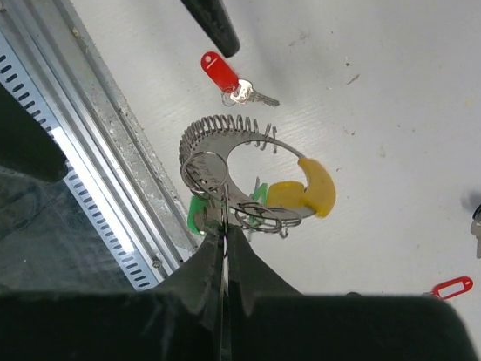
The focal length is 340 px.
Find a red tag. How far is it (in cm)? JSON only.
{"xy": [213, 65], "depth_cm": 35.3}
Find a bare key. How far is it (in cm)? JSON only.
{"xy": [244, 94], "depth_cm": 36.4}
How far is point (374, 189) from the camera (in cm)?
38.8
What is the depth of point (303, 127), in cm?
37.1
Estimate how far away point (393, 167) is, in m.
0.376
